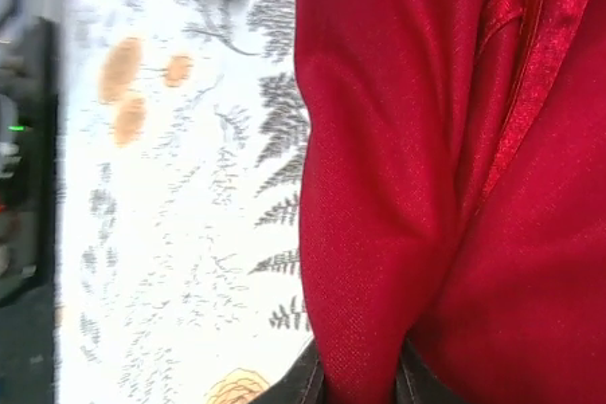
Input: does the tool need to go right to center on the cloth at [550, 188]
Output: yes
